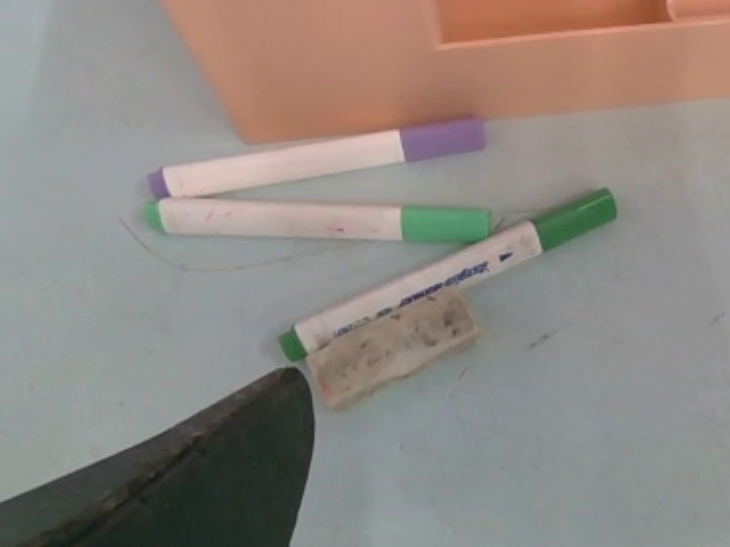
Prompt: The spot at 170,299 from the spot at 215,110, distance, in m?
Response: about 0.081 m

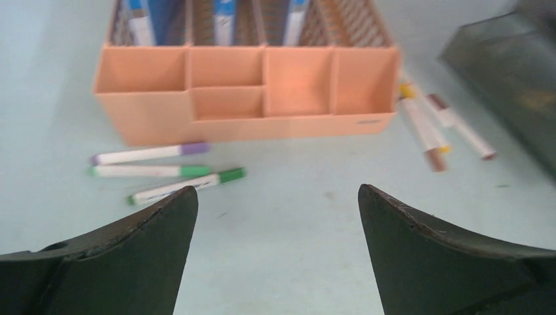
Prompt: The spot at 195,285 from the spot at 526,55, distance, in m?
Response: about 0.502 m

